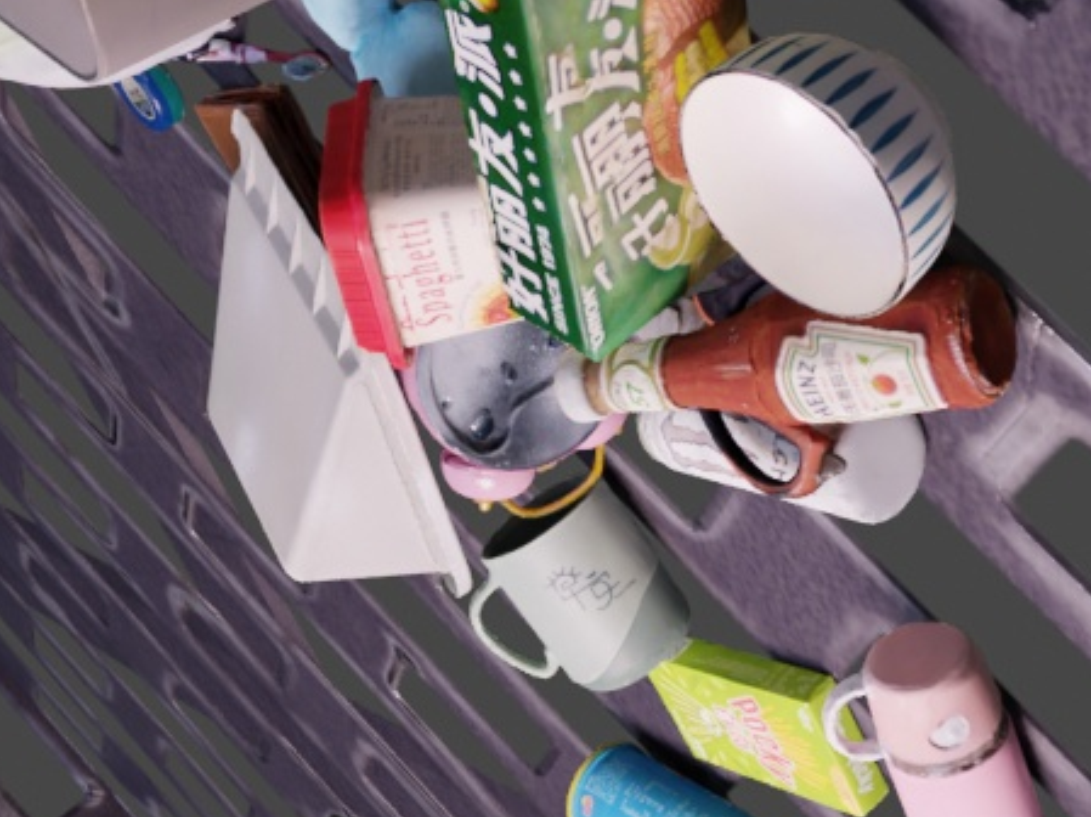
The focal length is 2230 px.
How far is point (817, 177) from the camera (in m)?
0.848
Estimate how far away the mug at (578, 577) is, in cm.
129.1
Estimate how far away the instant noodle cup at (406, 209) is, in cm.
106.1
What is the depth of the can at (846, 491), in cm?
105.7
